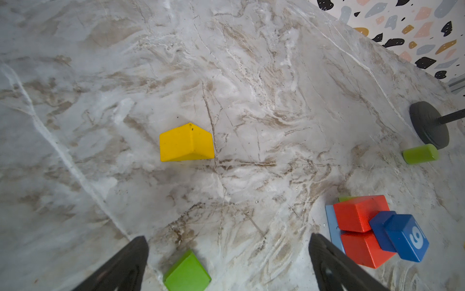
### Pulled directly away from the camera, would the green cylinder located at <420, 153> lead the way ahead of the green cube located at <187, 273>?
Yes

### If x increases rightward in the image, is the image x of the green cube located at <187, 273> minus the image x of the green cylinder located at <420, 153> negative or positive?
Negative

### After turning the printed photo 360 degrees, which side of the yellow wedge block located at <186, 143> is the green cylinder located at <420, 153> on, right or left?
Right

